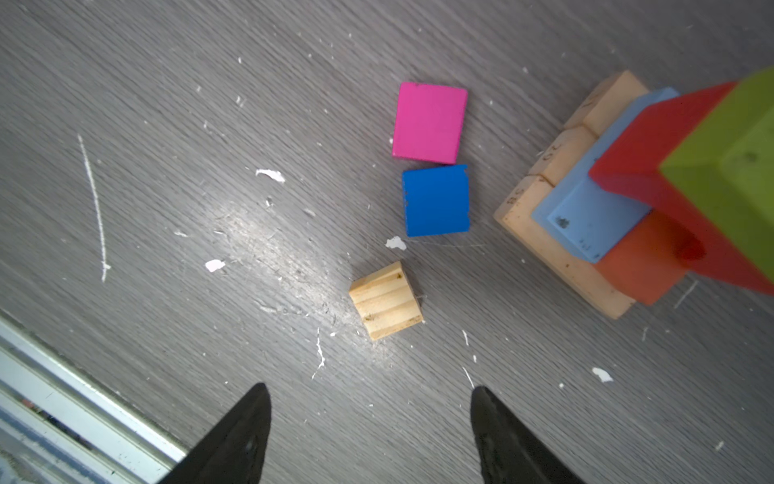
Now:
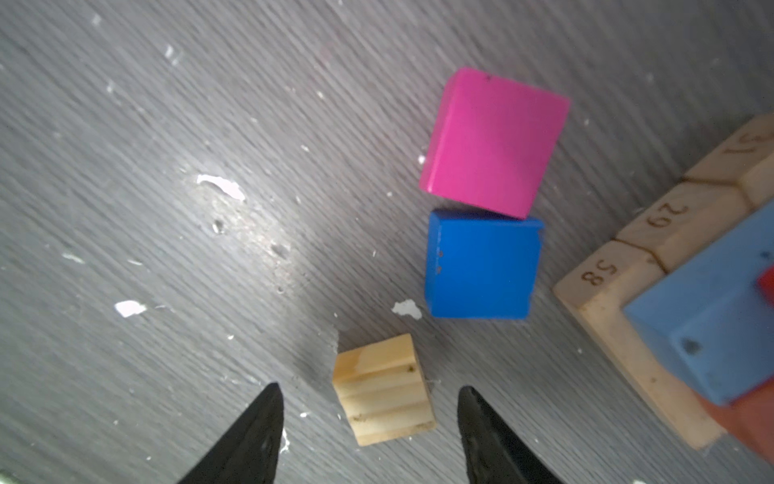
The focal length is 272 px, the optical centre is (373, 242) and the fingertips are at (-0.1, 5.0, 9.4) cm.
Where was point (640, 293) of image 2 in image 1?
[539, 202]
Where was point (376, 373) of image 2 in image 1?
[376, 282]
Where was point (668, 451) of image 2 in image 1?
[612, 338]
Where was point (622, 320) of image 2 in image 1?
[533, 223]
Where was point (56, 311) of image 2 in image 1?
[169, 273]
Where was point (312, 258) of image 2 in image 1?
[329, 215]
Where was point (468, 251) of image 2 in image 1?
[423, 190]
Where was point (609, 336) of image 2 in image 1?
[528, 236]
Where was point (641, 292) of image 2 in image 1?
[540, 201]
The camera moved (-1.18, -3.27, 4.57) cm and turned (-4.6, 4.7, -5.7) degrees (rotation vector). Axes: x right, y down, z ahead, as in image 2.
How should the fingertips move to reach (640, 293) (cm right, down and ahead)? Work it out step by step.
Same point in image 1: (539, 202)
Lens distortion: small
With the camera's turn undone = (539, 202) rotated by (4.6, -4.7, 5.7) degrees = (516, 197)
Parallax in x = 516 - 640 = -124 px
Pixels from centre = 516 - 373 = 143 px
Depth = (focal length * move right - pixels from centre * move ahead) / parallax = (272 * (-1.18) - 143 * 4.57) / (-124) = (-320.96 - 653.51) / (-124) = -974.47 / (-124) = 7.9 cm
Right of the camera = (x - centre x) * depth / focal length = (640 - 373) * 7.9 / 272 = 7.8 cm
Down from the camera = (y - centre y) * depth / focal length = (293 - 242) * 7.9 / 272 = 1.5 cm
Offset = (right, down, depth) - fingertips = (7.8, 1.5, 7.9) - (-0.1, 5.0, 9.4) = (7.9, -3.5, -1.5) cm
If I closed now, would that point be between the fingertips? no
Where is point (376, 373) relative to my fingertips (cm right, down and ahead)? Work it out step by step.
Same point in image 1: (376, 282)
Lens distortion: small
With the camera's turn undone = (376, 282) rotated by (4.6, -4.7, 5.7) degrees = (351, 259)
Parallax in y = 259 - 373 = -114 px
Pixels from centre = 259 - 242 = 17 px
Depth = (focal length * move down - pixels from centre * move ahead) / parallax = (272 * (-3.27) - 17 * 4.57) / (-114) = (-889.44 - 77.69) / (-114) = -967.13 / (-114) = 8.5 cm
Right of the camera: about 0.1 cm
Down from the camera: about 3.8 cm
Offset = (right, down, depth) - fingertips = (0.1, 3.8, 8.5) - (-0.1, 5.0, 9.4) = (0.2, -1.2, -0.9) cm
If I closed now, would that point be between the fingertips? maybe
